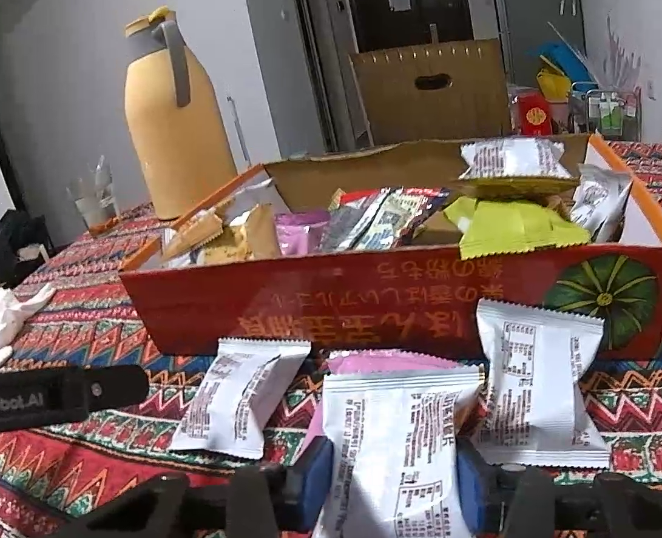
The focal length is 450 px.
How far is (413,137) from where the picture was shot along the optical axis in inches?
44.55

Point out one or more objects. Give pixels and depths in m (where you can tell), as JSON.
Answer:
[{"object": "pink packet", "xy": [384, 362]}, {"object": "red cardboard snack box", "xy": [390, 297], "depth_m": 0.222}]

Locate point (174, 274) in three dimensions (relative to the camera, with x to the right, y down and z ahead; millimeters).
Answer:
(-94, 1, 260)

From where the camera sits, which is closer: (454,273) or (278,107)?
(454,273)

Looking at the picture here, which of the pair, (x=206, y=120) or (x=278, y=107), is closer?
(x=206, y=120)

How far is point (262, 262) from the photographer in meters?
0.232

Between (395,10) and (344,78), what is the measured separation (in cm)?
103.1

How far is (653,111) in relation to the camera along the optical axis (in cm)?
140.9

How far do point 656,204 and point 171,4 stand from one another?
317.4cm

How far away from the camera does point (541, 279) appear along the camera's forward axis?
0.190 metres

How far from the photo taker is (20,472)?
23.0 cm

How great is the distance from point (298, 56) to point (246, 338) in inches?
133.74

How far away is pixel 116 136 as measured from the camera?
10.186 ft

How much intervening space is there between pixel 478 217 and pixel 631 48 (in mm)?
2094

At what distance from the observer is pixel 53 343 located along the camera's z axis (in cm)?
38.9

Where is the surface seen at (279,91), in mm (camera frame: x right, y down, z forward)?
(-372, -1211, 2897)

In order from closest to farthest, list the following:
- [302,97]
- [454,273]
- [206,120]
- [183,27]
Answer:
[454,273] < [206,120] < [183,27] < [302,97]

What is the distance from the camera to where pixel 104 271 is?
0.529m
